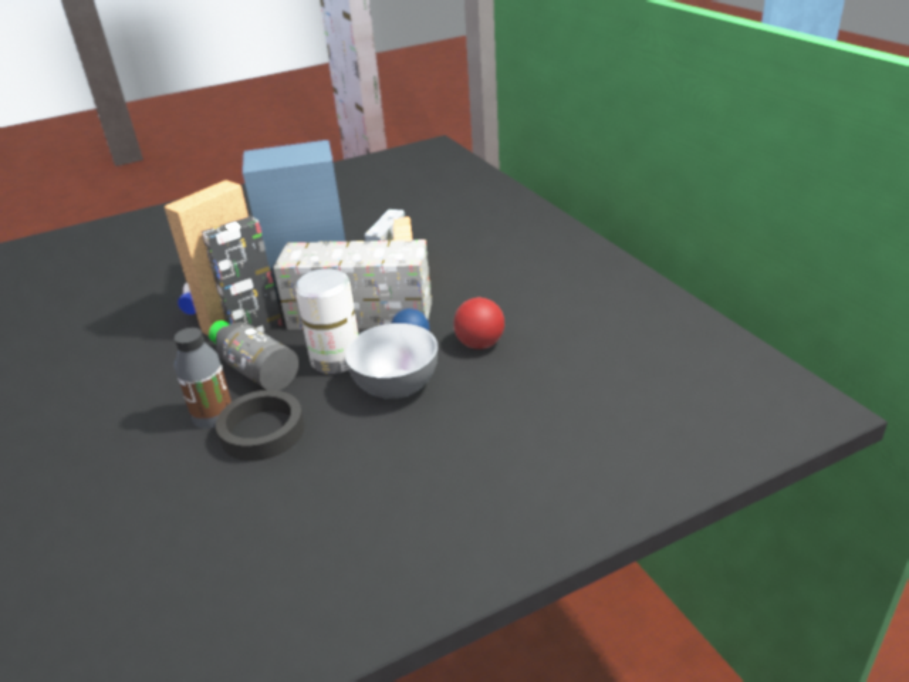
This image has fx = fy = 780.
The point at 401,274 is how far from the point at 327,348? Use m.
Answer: 0.14 m
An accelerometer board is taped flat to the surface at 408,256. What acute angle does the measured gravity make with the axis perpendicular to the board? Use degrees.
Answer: 0°
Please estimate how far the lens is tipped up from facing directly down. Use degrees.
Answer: 55°
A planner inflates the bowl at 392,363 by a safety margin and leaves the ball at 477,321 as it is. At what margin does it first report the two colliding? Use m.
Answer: 0.05 m
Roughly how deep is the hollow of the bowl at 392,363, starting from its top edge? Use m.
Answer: 0.05 m
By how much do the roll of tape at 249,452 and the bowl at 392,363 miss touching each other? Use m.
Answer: 0.07 m
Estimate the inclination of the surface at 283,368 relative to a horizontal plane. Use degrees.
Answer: 90°
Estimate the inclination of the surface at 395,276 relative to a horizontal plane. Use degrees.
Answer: 90°
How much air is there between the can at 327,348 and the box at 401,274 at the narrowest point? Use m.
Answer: 0.04 m
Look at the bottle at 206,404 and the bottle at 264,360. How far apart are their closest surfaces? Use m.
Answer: 0.03 m
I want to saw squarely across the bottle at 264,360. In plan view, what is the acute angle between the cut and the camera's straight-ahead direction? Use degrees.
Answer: 43°
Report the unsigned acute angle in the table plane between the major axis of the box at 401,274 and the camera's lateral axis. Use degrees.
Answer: 5°
